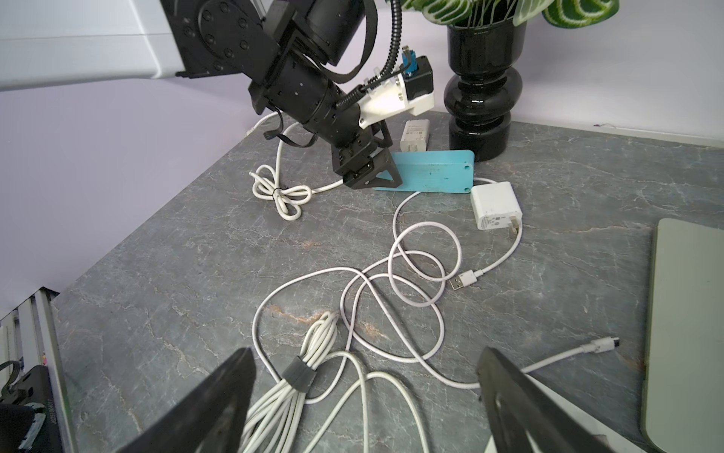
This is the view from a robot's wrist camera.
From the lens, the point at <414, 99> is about 26.1cm away.
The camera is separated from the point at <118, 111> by 51.4cm.
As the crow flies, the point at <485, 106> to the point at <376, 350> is 31.6cm.
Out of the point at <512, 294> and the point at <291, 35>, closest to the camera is the point at <291, 35>.
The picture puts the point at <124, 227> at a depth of 58.0cm.
